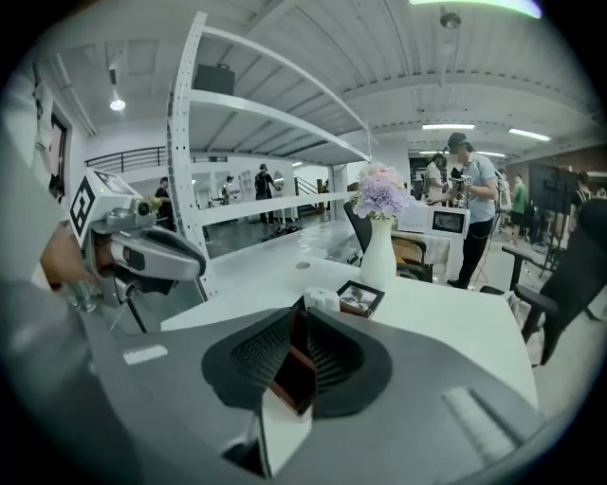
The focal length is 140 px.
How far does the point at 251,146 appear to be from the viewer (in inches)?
36.87

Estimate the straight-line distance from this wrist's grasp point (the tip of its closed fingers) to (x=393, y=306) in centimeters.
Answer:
33.0

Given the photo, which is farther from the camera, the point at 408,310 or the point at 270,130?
the point at 270,130

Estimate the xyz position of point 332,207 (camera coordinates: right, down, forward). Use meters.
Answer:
(0.495, -0.464, 2.202)

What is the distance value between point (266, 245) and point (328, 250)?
0.515 m

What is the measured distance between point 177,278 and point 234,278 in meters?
0.634

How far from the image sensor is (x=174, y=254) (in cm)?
11.5

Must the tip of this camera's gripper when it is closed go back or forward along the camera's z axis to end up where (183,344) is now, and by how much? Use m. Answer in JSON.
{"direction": "back", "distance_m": 0.065}

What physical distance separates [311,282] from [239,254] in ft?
2.450

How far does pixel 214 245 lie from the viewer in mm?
2606

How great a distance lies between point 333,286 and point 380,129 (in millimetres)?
4836

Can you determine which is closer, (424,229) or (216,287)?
(216,287)

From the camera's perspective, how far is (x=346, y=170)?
198.9 centimetres

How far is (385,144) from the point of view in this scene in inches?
157.71

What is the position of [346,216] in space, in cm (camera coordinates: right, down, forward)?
(69.8, -32.0, 212.2)

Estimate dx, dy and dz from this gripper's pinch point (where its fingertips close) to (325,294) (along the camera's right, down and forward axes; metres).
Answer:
(0.041, 0.026, 0.083)

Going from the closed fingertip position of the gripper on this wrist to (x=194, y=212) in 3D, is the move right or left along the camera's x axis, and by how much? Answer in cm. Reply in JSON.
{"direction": "left", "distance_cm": 31.2}

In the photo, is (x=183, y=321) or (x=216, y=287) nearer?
(x=183, y=321)

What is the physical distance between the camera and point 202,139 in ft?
2.083

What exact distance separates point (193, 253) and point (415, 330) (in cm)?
41.1

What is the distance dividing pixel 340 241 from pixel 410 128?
4.224m

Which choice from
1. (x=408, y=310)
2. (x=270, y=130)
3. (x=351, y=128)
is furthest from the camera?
(x=351, y=128)

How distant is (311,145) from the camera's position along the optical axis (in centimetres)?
106.5

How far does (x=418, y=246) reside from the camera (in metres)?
1.010

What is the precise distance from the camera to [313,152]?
1239mm

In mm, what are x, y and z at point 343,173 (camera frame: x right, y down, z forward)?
(629, -933, 1959)

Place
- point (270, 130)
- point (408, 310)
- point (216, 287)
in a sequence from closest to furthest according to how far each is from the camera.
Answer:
point (408, 310)
point (216, 287)
point (270, 130)
